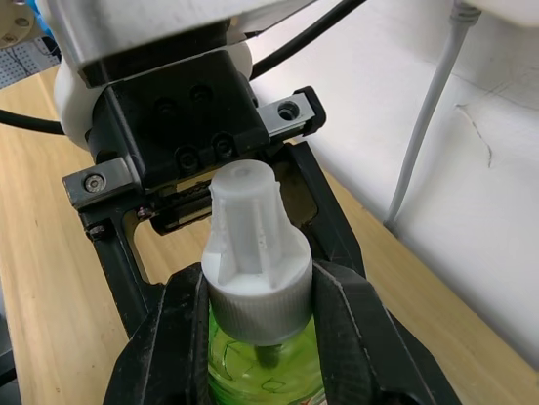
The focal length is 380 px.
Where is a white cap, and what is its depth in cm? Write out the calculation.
Location: (258, 268)
Edge pixels: (256, 160), (256, 344)
Size in pixels = 344 - 160 = 184 px
True size: about 4.3 cm
Depth = focal length * true size / size in pixels = 380 * 4.3 / 184 = 8.9 cm
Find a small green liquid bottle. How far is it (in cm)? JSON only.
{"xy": [269, 388], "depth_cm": 9.7}
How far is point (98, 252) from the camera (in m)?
0.11
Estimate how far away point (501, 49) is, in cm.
16.7
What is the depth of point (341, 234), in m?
0.12
